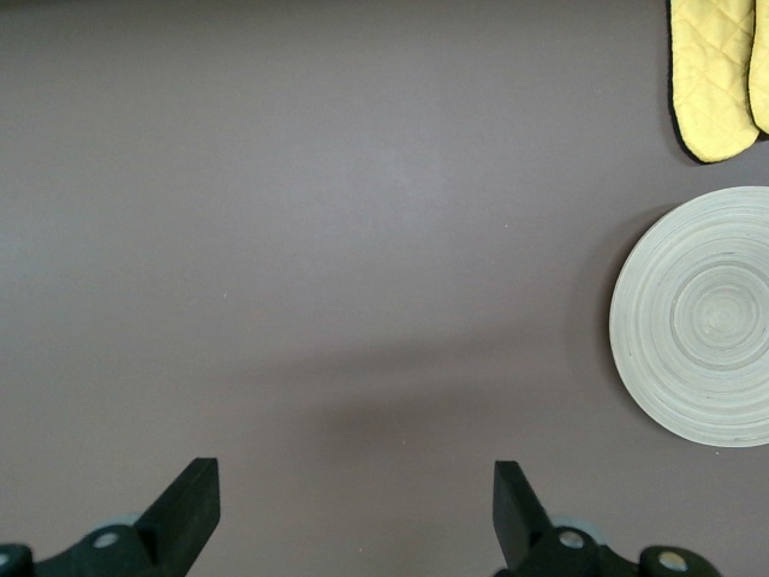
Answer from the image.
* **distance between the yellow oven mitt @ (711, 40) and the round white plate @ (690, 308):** 30.0 cm
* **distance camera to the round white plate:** 54.0 cm
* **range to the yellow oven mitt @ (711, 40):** 51.5 cm
